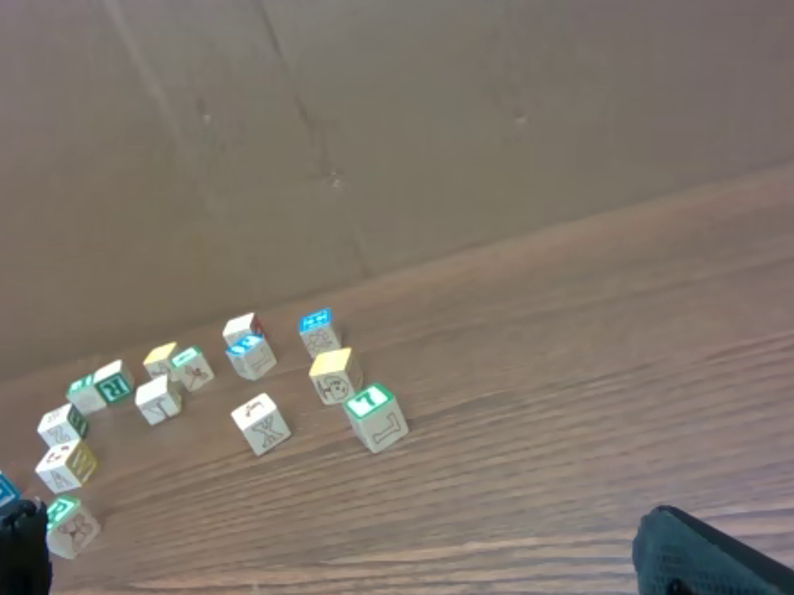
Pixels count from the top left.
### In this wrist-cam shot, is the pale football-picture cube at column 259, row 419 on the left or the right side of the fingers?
left

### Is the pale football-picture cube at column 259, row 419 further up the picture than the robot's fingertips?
yes

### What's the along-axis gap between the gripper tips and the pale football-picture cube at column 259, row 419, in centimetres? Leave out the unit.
29.0

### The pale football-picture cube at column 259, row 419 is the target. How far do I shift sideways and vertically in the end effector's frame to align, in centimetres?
left by 7.6 / down by 17.4

